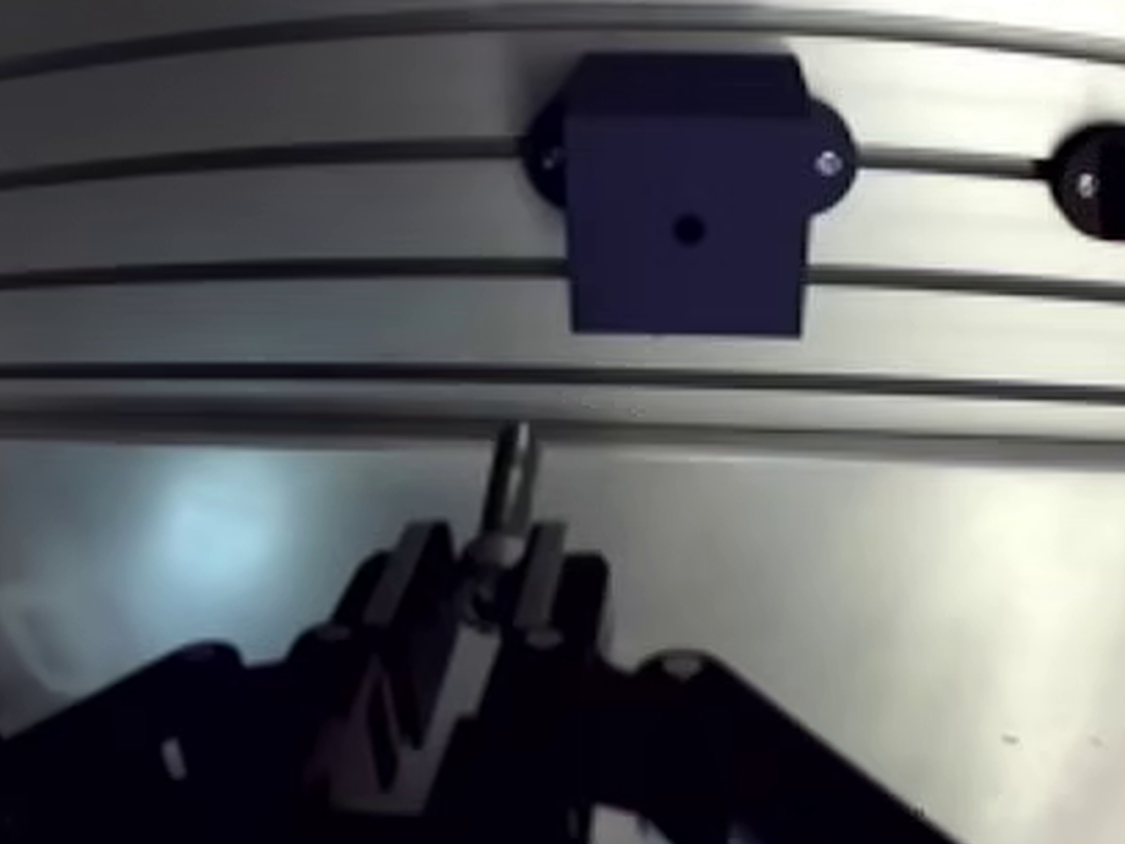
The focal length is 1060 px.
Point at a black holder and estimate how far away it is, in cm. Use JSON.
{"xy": [685, 155], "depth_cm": 30.1}
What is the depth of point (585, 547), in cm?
47.8
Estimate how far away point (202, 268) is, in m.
0.408
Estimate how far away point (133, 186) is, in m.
0.380
